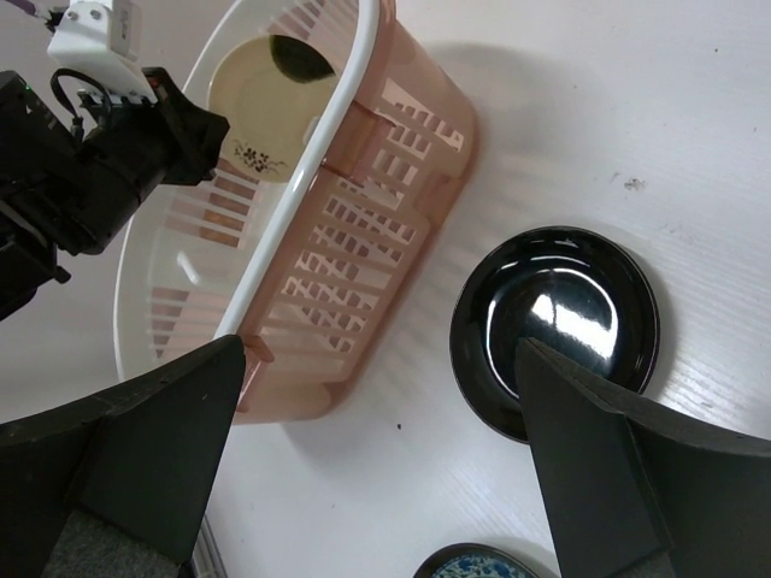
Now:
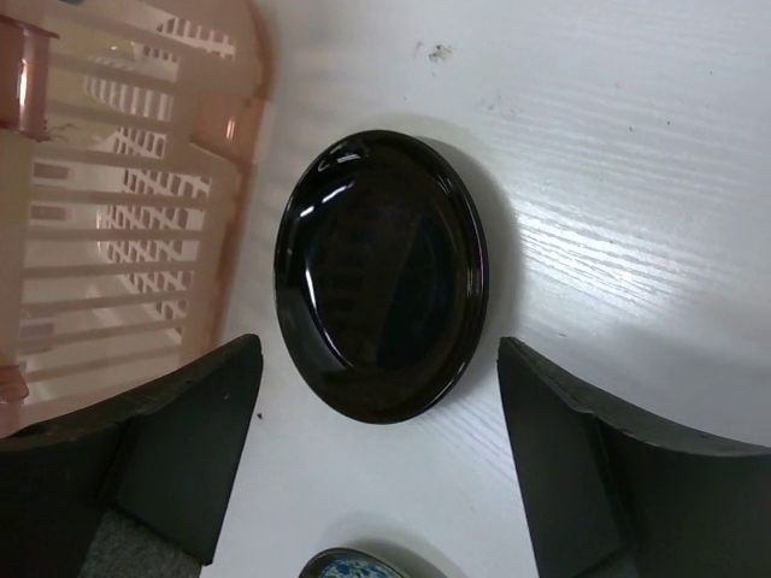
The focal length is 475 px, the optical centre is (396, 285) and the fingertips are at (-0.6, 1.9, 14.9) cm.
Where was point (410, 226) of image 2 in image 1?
[588, 304]
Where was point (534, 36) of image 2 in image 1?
[717, 191]
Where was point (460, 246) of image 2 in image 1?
[637, 329]
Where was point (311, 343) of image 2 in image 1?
[481, 373]
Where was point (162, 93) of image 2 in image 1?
[411, 165]
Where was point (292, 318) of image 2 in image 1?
[467, 349]
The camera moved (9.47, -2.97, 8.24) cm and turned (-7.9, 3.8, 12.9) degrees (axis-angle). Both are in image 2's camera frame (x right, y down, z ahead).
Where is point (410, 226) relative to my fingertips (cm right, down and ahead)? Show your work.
Same point in image 1: (588, 304)
Lens distortion: small
With the camera's turn undone = (588, 304) rotated by (7.9, -3.8, -12.9) degrees = (546, 200)
Parallax in x = 546 - 410 = 136 px
Pixels from centre = 546 - 396 = 150 px
Depth = (focal length * move right - pixels from centre * move ahead) / parallax = (475 * 9.47 - 150 * 8.24) / 136 = (4498.25 - 1236) / 136 = 3262.25 / 136 = 24.0 cm
Right of the camera = (x - centre x) * depth / focal length = (410 - 396) * 24.0 / 475 = 0.7 cm
Down from the camera = (y - centre y) * depth / focal length = (226 - 285) * 24.0 / 475 = -3.0 cm
Offset = (right, down, depth) - fingertips = (0.7, -3.0, 24.0) - (-0.6, 1.9, 14.9) = (1.3, -4.9, 9.1) cm
Would closing now pinch that exact spot? no
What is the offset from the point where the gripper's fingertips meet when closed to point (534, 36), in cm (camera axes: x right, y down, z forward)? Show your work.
Same point in image 1: (717, 191)
Lens distortion: small
With the camera's turn undone = (717, 191) rotated by (7.9, -3.8, -12.9) degrees = (651, 59)
Parallax in x = 651 - 534 = 117 px
Pixels from centre = 651 - 396 = 255 px
Depth = (focal length * move right - pixels from centre * move ahead) / parallax = (475 * 9.47 - 255 * 8.24) / 117 = (4498.25 - 2101.2) / 117 = 2397.05 / 117 = 20.5 cm
Right of the camera: about 6.0 cm
Down from the camera: about -10.9 cm
Offset = (right, down, depth) - fingertips = (6.0, -10.9, 20.5) - (-0.6, 1.9, 14.9) = (6.6, -12.8, 5.6) cm
Would closing now pinch that exact spot? no
